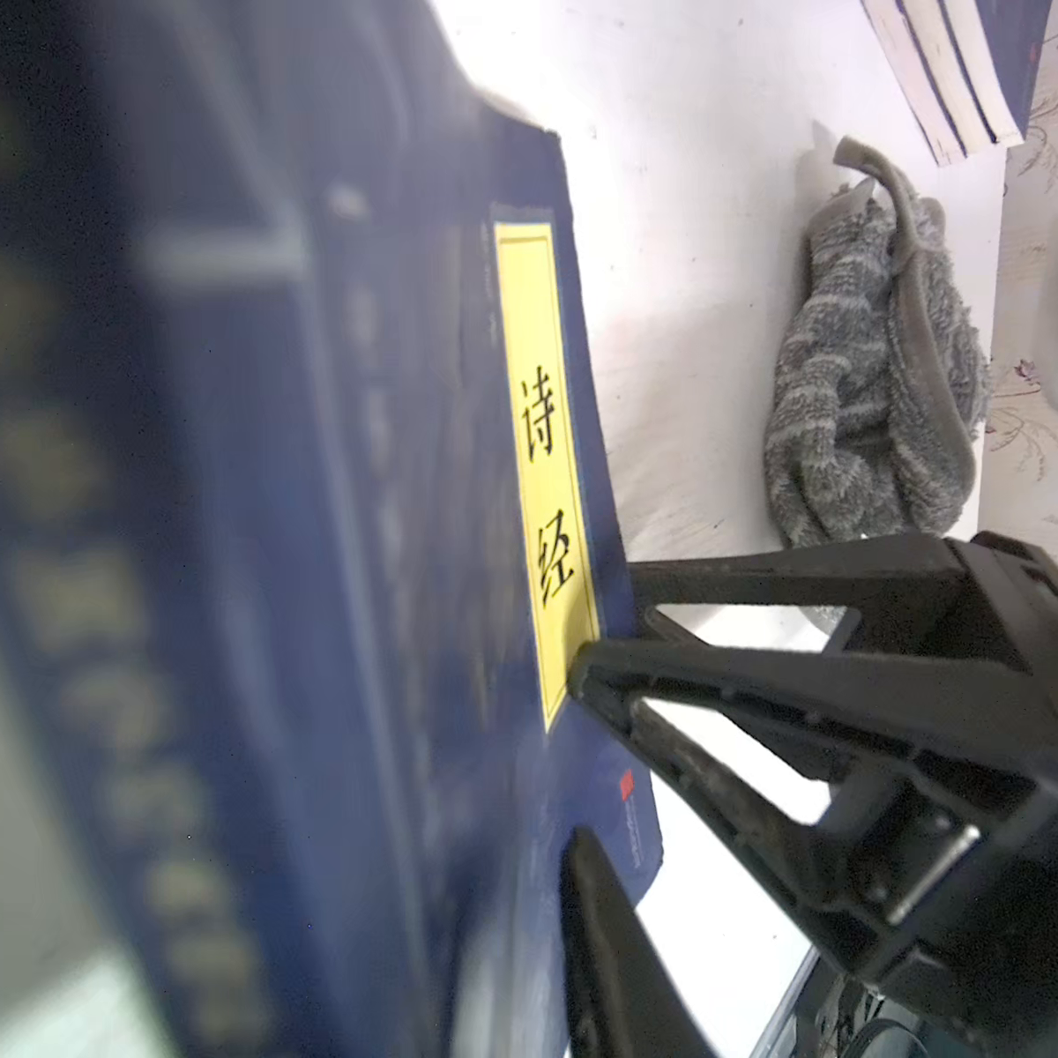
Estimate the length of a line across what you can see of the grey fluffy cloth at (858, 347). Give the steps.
Actual size ≈ 6.8 cm
Opposite edges: (785, 337), (985, 366)
Size in pixels = √((985 - 785)² + (366 - 337)²) = 202 px
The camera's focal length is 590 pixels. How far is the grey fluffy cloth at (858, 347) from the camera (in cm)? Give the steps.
Depth = focal length · actual size / size in pixels = 590 · 6.8 / 202 = 19.9 cm
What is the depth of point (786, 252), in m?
0.210
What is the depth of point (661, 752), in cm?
13.9
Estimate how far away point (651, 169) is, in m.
0.153
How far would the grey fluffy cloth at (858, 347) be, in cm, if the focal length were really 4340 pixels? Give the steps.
Depth = focal length · actual size / size in pixels = 4340 · 6.8 / 202 = 146.1 cm
